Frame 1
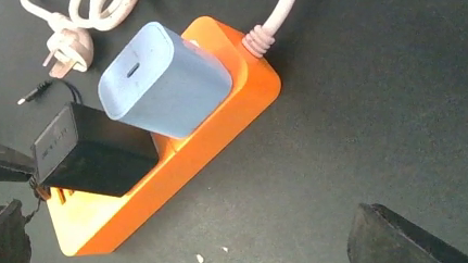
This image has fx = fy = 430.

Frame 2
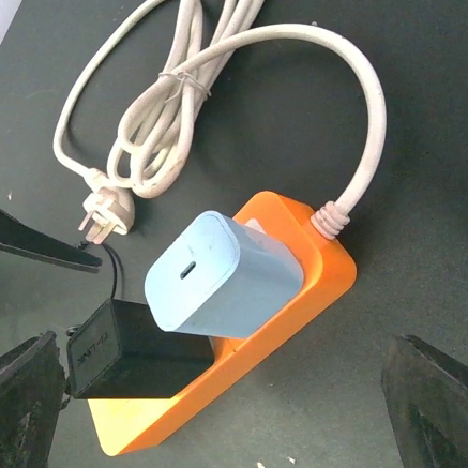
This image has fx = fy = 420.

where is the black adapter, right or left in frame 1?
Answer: left
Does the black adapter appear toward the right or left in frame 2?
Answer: left
